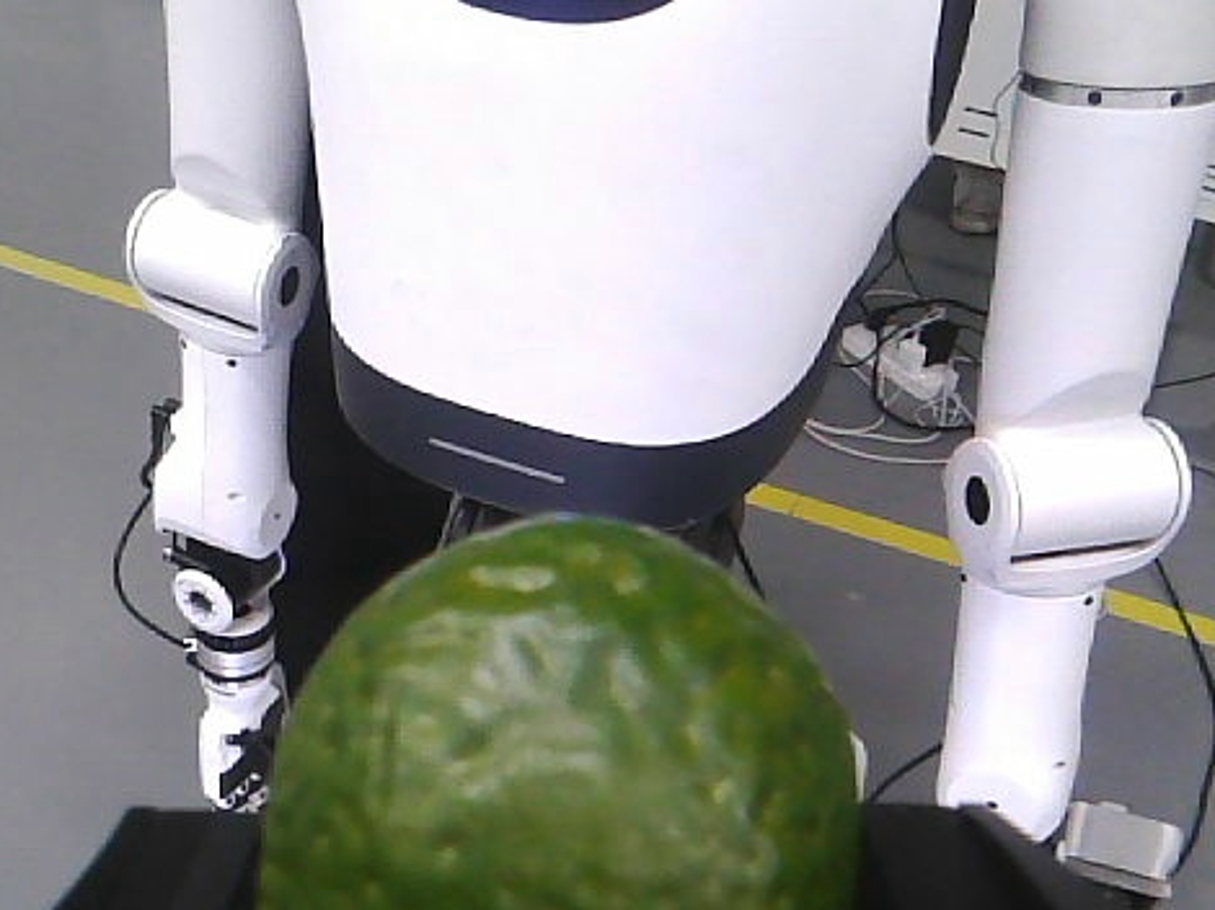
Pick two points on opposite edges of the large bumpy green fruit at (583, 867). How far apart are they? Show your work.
True size ≈ 4.9 cm
Endpoints: (259, 867), (854, 867)
Apparent size = 854 - 259 = 595 px
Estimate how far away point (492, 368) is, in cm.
61.1
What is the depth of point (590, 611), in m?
0.100
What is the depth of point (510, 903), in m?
0.092
